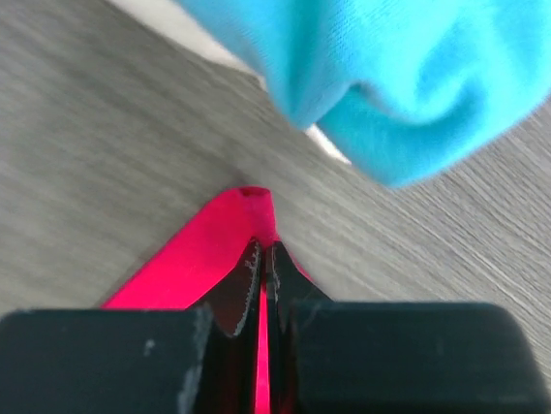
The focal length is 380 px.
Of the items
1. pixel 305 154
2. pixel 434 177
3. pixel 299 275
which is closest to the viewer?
pixel 299 275

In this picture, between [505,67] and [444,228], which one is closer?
[505,67]

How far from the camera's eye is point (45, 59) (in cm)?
12.9

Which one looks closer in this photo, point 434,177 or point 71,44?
point 71,44

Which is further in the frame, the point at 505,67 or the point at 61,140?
the point at 61,140

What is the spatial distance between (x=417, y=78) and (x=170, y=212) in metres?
0.112

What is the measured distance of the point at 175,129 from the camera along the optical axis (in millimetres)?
147

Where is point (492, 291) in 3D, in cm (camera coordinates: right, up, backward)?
(12.3, -4.8, -21.5)

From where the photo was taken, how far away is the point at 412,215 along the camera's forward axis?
18.7 centimetres

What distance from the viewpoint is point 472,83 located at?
0.071 metres

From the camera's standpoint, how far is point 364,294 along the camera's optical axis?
0.191 meters

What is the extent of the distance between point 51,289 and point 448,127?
15.2 centimetres

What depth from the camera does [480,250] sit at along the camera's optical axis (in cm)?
20.5

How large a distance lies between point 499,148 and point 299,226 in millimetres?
111

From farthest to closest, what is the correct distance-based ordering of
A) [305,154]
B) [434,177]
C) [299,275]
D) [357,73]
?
[434,177] → [305,154] → [299,275] → [357,73]

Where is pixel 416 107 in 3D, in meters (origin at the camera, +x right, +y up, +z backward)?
(0.027, 0.019, -0.073)

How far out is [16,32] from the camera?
125mm

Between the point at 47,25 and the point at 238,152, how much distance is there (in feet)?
0.259

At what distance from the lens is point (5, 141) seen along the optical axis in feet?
0.433

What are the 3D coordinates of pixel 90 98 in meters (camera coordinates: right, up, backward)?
(-0.067, 0.039, -0.136)

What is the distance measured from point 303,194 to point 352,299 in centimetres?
6.2

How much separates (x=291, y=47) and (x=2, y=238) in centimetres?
13.2

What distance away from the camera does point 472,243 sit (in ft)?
0.663
